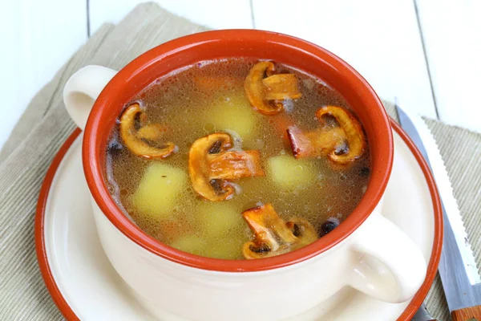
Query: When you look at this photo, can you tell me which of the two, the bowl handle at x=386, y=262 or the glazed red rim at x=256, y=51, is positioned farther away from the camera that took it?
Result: The glazed red rim is the more distant one.
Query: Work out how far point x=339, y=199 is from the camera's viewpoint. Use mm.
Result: Estimated at 417 mm.
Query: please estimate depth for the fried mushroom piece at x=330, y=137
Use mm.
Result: Maybe 432 mm.
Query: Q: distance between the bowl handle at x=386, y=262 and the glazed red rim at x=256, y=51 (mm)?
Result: Straight line: 115 mm.
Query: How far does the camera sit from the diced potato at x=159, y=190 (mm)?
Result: Somewhere near 419 mm.
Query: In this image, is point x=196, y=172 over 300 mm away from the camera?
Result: yes
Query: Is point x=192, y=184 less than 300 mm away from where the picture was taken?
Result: no
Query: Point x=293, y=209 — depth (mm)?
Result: I'd say 415 mm.
